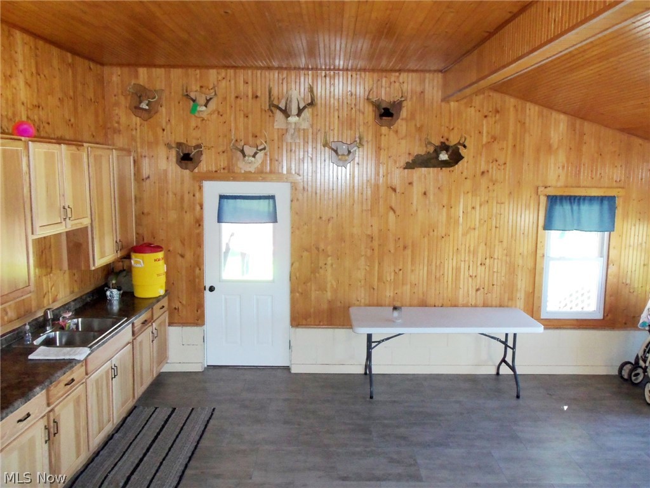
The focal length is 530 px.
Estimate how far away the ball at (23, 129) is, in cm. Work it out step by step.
Opposite edges: (12, 129), (35, 130)
Physical size ≈ 16.4 cm
Size in pixels = √((35 − 12)² + (130 − 129)²) = 23 px
Depth = focal length × physical size ÷ size in pixels = 530 × 16.4 ÷ 23 = 377.9 cm
